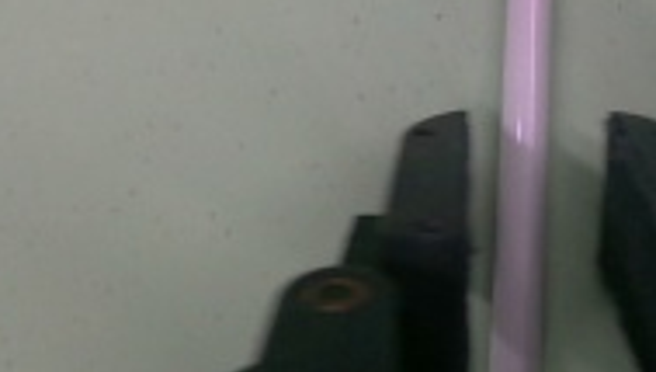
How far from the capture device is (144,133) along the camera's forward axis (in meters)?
0.122

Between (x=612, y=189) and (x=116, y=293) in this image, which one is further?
(x=116, y=293)

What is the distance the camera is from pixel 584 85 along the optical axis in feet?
0.323

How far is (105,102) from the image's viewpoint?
0.124m

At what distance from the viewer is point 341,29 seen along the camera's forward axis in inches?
4.51

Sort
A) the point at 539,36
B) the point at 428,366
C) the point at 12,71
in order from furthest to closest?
1. the point at 12,71
2. the point at 539,36
3. the point at 428,366

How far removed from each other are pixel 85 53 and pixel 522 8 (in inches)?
2.68

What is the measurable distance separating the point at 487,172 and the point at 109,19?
66 mm

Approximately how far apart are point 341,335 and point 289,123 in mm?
56

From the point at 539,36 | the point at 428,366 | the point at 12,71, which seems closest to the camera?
the point at 428,366

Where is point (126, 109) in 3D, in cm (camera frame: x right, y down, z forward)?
(-3.0, -1.2, 12.3)

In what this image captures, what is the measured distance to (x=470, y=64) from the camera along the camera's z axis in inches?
4.19

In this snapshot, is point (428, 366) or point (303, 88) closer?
point (428, 366)

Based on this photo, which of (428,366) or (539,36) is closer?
(428,366)

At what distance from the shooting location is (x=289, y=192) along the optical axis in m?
0.117

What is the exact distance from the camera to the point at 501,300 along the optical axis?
0.092 m

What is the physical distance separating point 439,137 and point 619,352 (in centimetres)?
3.7

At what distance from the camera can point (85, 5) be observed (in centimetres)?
12.4

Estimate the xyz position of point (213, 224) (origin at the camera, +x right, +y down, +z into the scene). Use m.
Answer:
(-0.016, 0.006, 0.119)

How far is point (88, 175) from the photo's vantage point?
0.409 feet

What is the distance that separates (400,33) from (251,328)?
50 millimetres

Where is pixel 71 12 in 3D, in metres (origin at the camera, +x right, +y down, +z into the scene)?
(-0.039, -0.027, 0.125)

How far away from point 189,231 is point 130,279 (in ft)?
0.038
